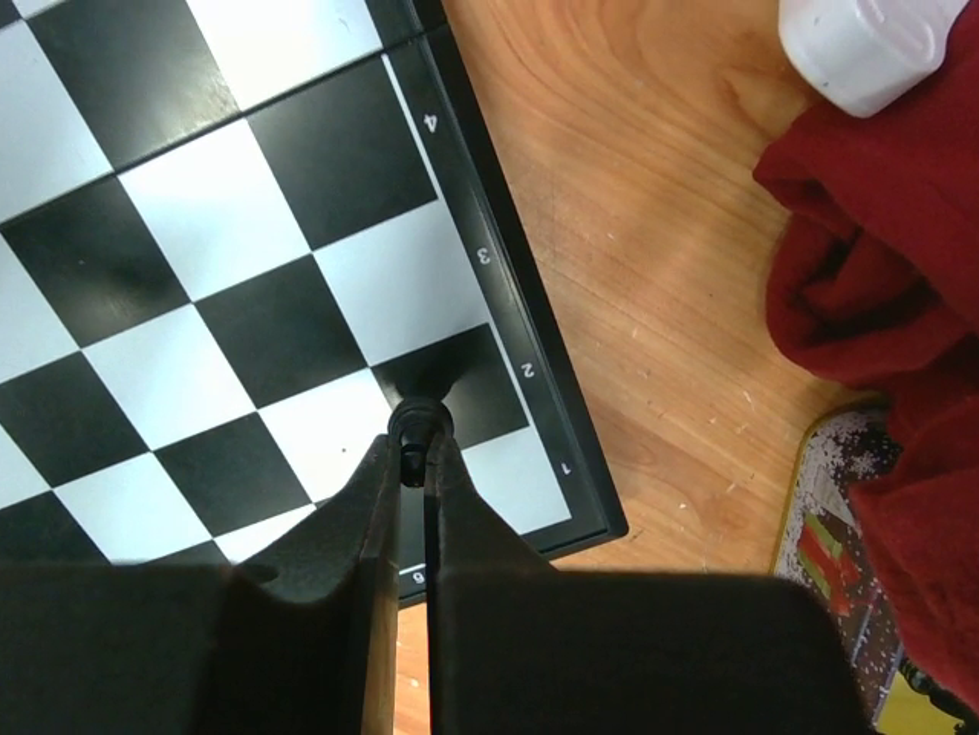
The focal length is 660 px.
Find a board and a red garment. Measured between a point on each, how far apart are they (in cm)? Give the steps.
Board: at (165, 245), depth ~ 14.9 cm
Red garment: at (935, 284), depth ~ 11.7 cm
Gap across the image ~ 15.2 cm
Depth gap = 14.9 - 11.7 = 3.2 cm
Straight-line distance = sqrt(gap across the image**2 + depth gap**2) = sqrt(15.2**2 + 3.2**2) = 15.5 cm
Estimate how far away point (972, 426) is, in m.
0.109
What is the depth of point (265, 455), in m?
0.173
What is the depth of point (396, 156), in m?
0.142
